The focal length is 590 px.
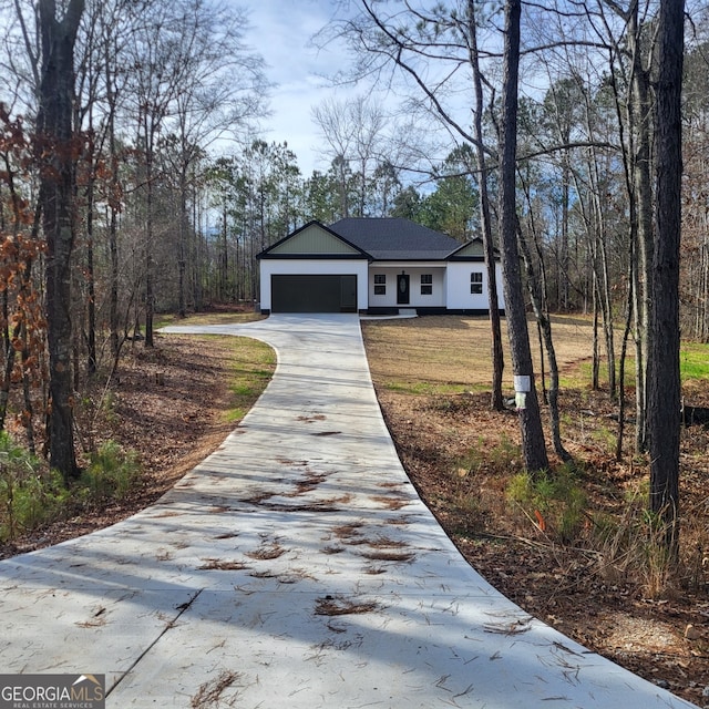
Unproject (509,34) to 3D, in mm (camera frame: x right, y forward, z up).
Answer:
(1590, 6047, 3289)

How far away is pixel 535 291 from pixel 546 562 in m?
3.93

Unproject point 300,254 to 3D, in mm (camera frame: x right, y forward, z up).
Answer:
(-2588, 28297, 4828)

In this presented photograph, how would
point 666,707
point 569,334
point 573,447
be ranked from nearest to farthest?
point 666,707 → point 573,447 → point 569,334

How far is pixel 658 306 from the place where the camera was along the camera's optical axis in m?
4.55

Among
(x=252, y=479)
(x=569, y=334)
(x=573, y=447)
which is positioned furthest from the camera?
(x=569, y=334)

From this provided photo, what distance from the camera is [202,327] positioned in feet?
80.5

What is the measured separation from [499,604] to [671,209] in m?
3.21

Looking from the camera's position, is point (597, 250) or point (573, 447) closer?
point (573, 447)

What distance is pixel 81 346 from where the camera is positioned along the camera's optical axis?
10102 mm

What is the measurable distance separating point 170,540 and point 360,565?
143cm

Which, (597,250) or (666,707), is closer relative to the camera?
(666,707)

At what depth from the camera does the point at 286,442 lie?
24.7ft

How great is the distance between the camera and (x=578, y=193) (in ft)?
29.7

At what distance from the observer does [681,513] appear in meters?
5.04

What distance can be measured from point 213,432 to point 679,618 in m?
6.66

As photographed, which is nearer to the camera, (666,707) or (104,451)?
(666,707)

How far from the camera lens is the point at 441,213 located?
45094 millimetres

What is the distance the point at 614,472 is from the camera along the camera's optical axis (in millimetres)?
7227

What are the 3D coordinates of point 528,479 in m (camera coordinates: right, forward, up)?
(1.86, 6.27, -1.33)

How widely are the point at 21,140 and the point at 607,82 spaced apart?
6.96 metres

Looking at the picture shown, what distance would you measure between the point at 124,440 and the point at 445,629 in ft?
21.3

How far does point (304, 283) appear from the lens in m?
29.0
